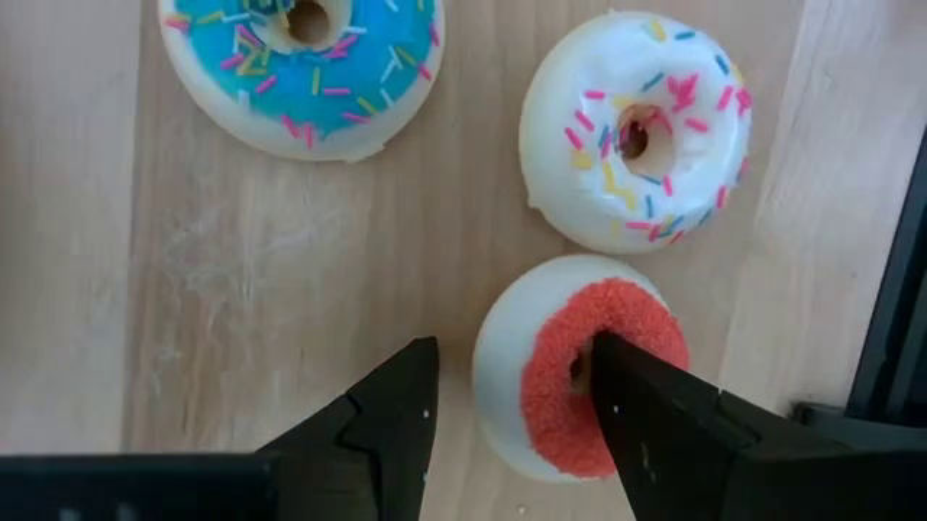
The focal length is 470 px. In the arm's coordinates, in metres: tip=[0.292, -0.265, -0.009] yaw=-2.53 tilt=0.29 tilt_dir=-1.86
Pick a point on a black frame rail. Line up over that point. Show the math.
Black frame rail: pixel (891, 290)
Spot straight below the gripper: (510, 346)
Error right in the image ≈ 0.117 m
Error up in the image ≈ 0.007 m
Image right, in the arm's axes = (cos(yaw), sin(yaw)) = (cos(-2.53), sin(-2.53)) = (-0.819, -0.574)
Image up, in the arm's axes = (-sin(yaw), cos(yaw)) = (0.574, -0.819)
Move = error right × image right + error up × image up = 0.117 × (-0.819, -0.574) + 0.007 × (0.574, -0.819) = (-0.092, -0.073) m
Target = tip + move = (0.292, -0.265) + (-0.092, -0.073) = (0.200, -0.338) m
Length of the move = √((-0.092)² + (-0.073)²) = 0.117 m
Lined up before moving (within 0.02 m)? 0.117 ≥ 0.02, so no
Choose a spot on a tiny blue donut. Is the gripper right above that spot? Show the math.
Tiny blue donut: pixel (301, 58)
Spot straight below the gripper: (510, 346)
Error right in the image ≈ -0.042 m
Error up in the image ≈ 0.061 m
Image right, in the arm's axes = (cos(yaw), sin(yaw)) = (cos(-2.53), sin(-2.53)) = (-0.819, -0.574)
Image up, in the arm's axes = (-sin(yaw), cos(yaw)) = (0.574, -0.819)
Move = error right × image right + error up × image up = -0.042 × (-0.819, -0.574) + 0.061 × (0.574, -0.819) = (0.069, -0.026) m
Target = tip + move = (0.292, -0.265) + (0.069, -0.026) = (0.361, -0.291) m
Length of the move = √(0.069² + (-0.026)²) = 0.074 m
Lined up (within 0.02 m)? 0.074 ≥ 0.02, so no
